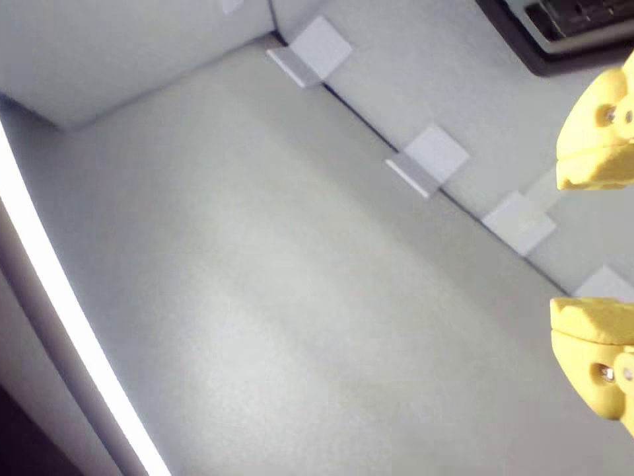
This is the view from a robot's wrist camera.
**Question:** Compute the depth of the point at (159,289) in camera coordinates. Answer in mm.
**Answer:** Around 512 mm

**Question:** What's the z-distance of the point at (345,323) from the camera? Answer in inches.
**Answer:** Around 21.5 in

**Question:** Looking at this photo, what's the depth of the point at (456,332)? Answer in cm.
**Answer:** Around 58.1 cm

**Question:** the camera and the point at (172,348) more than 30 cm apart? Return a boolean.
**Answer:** True

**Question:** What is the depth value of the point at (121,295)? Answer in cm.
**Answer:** Around 49.9 cm

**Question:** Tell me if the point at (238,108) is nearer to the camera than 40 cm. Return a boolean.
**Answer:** False

